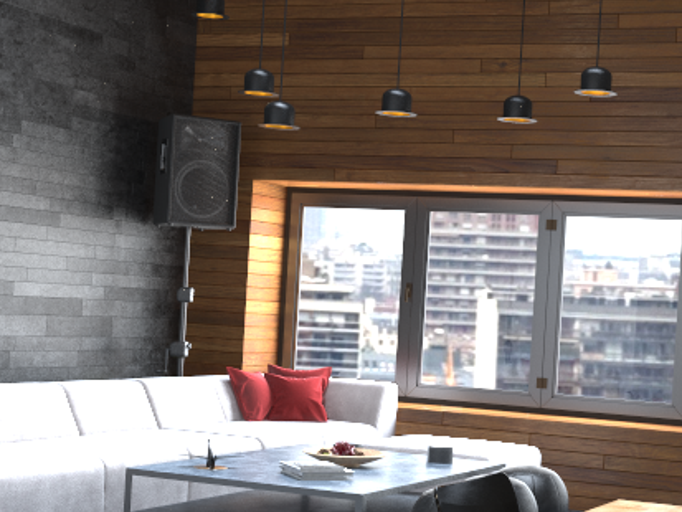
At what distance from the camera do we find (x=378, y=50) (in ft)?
31.3

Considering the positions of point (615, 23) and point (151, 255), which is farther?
point (151, 255)

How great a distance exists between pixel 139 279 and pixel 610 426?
3.19m

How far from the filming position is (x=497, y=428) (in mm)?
9018

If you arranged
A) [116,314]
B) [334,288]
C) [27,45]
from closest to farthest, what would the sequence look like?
[27,45] < [116,314] < [334,288]

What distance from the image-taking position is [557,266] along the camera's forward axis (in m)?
9.37

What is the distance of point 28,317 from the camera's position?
873cm

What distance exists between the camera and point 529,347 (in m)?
9.45

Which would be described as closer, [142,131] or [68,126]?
[68,126]

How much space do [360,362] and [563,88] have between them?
7.84 feet

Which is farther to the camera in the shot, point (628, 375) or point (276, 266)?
point (276, 266)

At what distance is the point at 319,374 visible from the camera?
9305 millimetres

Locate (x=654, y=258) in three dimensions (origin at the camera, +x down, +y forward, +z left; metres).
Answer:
(0.01, 9.09, -1.97)

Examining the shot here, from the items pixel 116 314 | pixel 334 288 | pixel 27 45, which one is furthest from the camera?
pixel 334 288

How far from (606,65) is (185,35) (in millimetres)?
2925

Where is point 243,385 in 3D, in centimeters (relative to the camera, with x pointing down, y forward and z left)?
(78, 889, 58)

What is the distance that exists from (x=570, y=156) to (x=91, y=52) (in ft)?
9.75

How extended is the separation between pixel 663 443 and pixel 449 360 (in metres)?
1.72

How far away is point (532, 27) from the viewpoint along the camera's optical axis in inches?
357

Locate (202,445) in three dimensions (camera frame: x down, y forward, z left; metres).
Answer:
(0.94, 7.37, 0.68)

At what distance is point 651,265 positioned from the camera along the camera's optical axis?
29.9ft

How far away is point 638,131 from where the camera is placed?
28.6ft

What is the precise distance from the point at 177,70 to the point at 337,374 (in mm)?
2296
